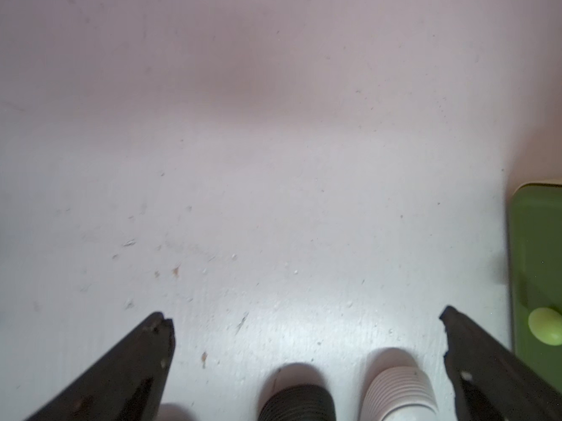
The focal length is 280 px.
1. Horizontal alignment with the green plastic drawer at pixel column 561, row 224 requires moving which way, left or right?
Right
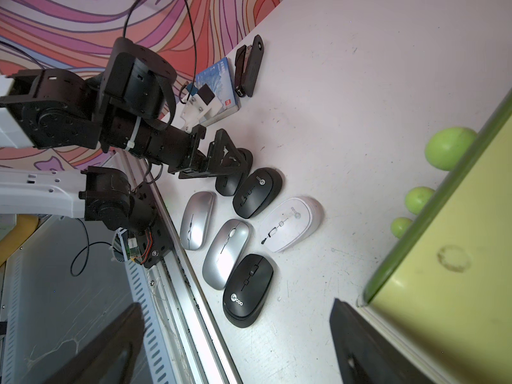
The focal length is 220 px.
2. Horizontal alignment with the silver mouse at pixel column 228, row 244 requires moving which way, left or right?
Left
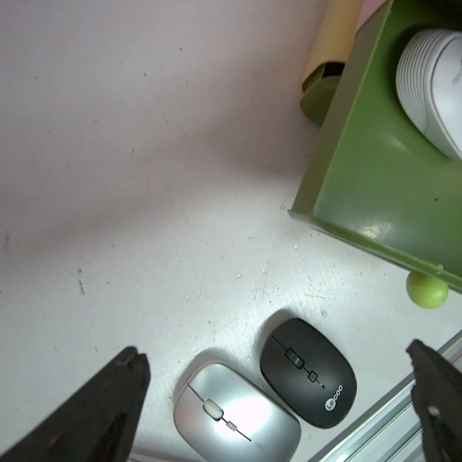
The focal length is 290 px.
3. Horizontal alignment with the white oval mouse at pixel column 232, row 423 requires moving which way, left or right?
Left
